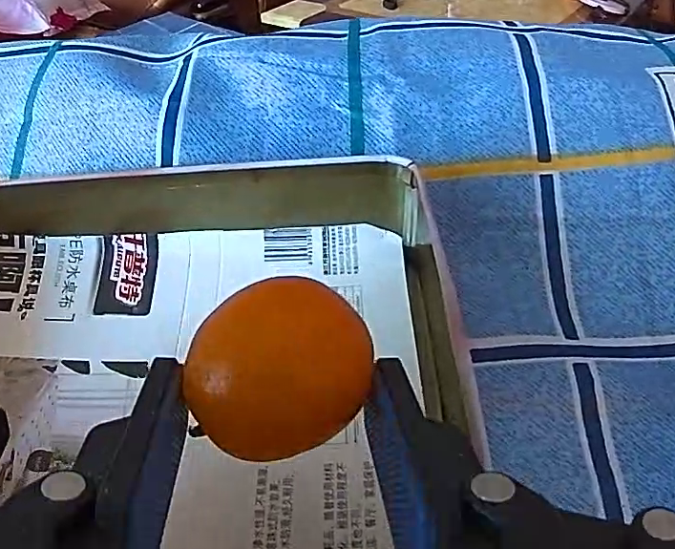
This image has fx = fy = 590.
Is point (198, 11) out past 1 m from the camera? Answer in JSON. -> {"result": true}
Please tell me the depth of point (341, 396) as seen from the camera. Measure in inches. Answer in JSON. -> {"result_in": 4.3}
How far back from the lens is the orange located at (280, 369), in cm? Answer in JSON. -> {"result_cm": 10.6}
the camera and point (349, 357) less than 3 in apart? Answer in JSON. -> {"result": false}
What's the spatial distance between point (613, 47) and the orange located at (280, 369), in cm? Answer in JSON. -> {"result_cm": 22.9}
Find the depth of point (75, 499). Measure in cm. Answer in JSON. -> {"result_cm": 7.3}
